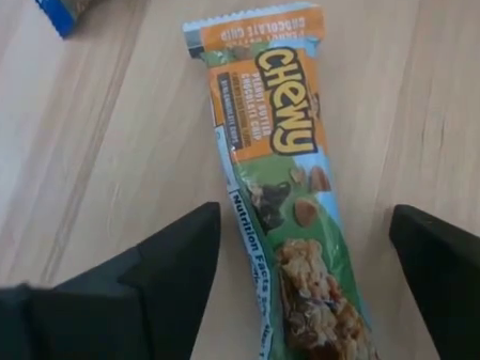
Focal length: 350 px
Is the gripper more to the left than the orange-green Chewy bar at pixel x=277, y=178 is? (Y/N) N
